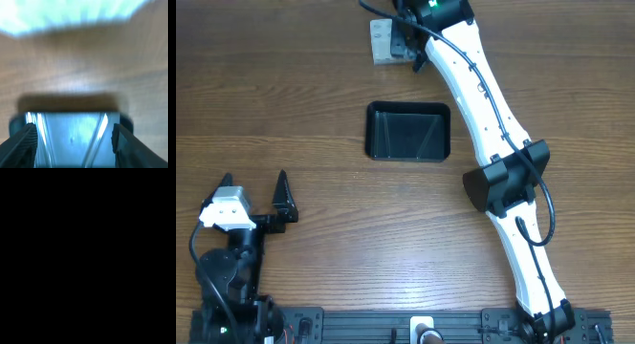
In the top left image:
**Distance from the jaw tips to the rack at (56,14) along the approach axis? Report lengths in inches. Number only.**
6.0

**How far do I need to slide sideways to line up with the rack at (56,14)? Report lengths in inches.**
left 1.0

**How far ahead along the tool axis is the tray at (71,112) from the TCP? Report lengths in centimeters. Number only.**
13.2

